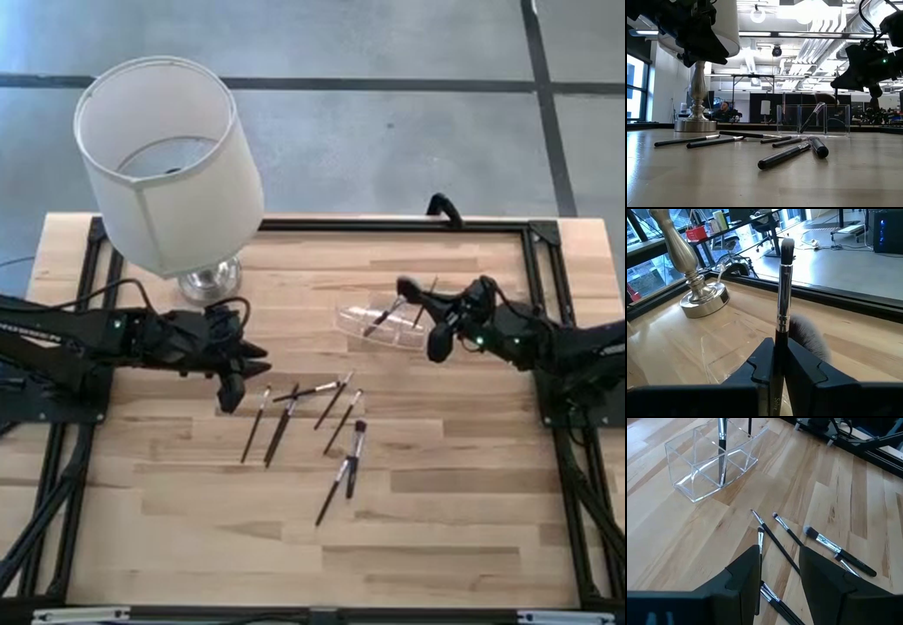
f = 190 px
end effector tip to the upright brush at (783, 295) distance ... 3.7 centimeters
